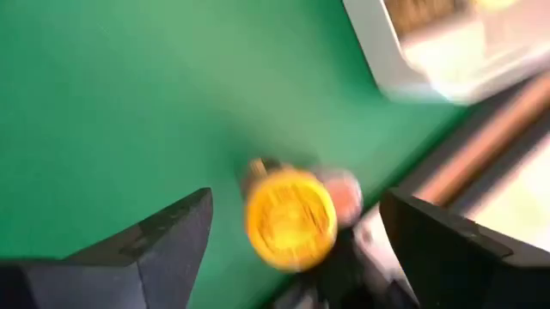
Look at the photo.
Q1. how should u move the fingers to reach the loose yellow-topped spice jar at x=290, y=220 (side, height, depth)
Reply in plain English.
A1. Shift 0.000 meters to the left, 0.040 meters down and 0.044 meters forward.

